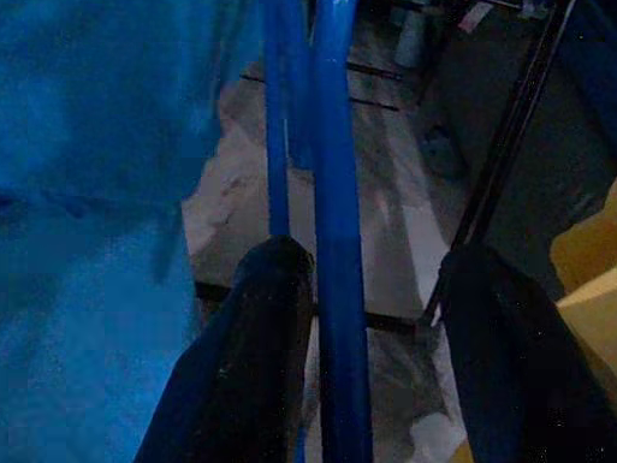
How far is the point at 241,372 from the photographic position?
0.066m

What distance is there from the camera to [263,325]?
0.244ft

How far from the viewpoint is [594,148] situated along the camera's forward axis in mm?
630

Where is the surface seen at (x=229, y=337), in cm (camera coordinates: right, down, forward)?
(-1.1, 1.5, 7.0)

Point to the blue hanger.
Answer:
(339, 205)

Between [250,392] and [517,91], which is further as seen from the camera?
[517,91]

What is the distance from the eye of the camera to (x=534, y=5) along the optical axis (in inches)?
23.50

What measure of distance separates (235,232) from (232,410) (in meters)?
0.845

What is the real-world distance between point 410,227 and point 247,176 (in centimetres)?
34.0

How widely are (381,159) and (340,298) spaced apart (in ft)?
3.255

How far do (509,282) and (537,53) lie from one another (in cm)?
63.3

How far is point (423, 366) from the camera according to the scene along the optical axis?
805mm

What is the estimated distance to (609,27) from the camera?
2.007ft

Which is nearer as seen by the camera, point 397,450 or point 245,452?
point 245,452

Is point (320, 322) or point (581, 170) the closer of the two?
point (320, 322)

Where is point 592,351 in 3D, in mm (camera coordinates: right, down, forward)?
(41, 17, 67)

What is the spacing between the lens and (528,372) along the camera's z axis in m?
0.063

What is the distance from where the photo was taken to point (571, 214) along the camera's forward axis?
2.122 ft
